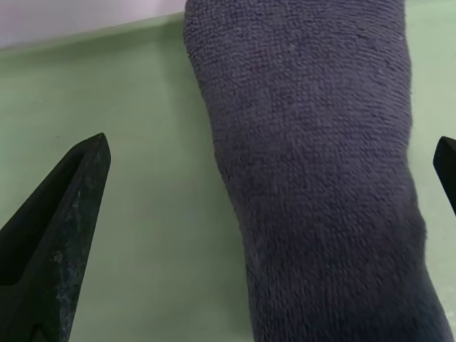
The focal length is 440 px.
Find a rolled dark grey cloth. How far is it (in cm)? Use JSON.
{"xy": [312, 175], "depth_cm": 10.7}
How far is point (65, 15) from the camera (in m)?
0.16
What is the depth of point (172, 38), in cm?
15.3
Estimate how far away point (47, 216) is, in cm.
9.1
